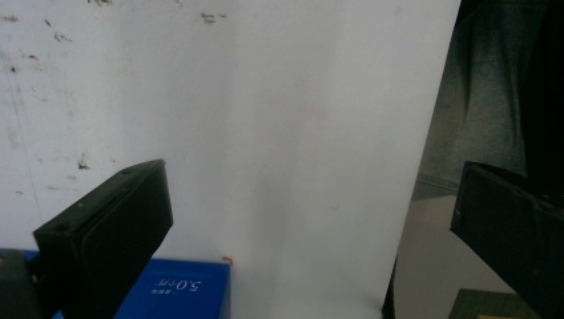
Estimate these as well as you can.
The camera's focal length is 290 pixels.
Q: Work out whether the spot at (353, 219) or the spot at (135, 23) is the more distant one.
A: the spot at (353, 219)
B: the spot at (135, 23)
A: A
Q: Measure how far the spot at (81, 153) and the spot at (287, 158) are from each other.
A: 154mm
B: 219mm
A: A
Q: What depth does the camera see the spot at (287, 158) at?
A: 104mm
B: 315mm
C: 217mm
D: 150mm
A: C
